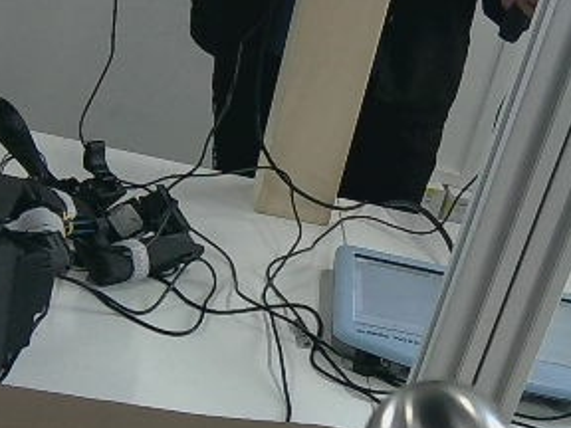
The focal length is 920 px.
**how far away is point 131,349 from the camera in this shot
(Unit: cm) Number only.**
80.8

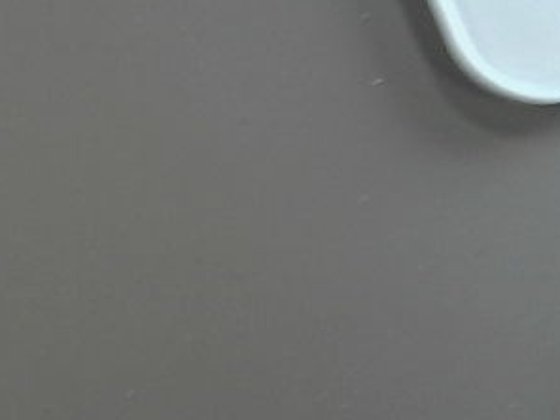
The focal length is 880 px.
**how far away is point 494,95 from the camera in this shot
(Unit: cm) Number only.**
34.8

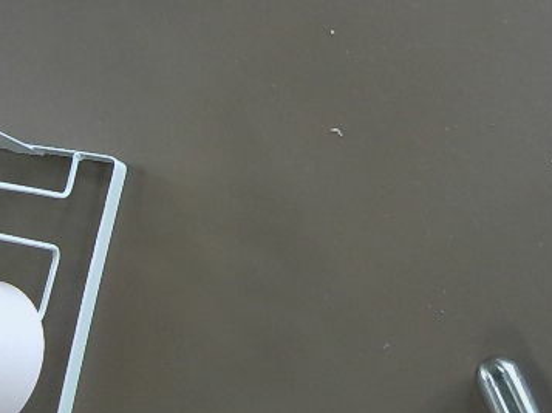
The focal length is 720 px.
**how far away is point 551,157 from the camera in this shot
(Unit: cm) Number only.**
39.0

